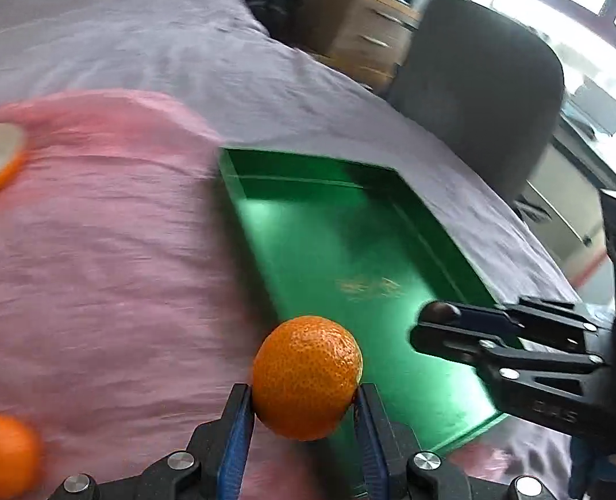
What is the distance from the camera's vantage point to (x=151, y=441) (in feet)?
0.460

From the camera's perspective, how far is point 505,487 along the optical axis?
0.062 m

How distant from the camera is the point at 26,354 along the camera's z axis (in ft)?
0.467

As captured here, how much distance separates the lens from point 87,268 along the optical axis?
194mm

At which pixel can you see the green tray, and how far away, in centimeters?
[299,203], 34.1 centimeters

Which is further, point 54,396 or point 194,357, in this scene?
point 194,357

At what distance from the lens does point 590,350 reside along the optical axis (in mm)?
135

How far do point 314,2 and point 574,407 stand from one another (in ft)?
6.226

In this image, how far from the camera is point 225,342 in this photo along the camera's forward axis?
20.0 centimetres

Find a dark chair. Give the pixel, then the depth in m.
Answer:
(477,88), 0.601 m

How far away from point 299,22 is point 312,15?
9.2 centimetres

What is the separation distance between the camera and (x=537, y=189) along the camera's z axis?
1.418 metres

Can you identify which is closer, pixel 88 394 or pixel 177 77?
pixel 88 394

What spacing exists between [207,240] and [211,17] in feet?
3.350

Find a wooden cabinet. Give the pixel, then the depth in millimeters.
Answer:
[357,25], 1414 millimeters

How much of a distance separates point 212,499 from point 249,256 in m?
0.184

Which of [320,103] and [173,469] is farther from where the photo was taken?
[320,103]

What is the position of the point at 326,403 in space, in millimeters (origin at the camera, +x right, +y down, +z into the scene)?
(6, 47, 101)

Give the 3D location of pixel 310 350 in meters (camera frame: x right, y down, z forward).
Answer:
(0.001, 0.031, 0.105)

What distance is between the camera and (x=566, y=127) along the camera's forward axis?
928mm
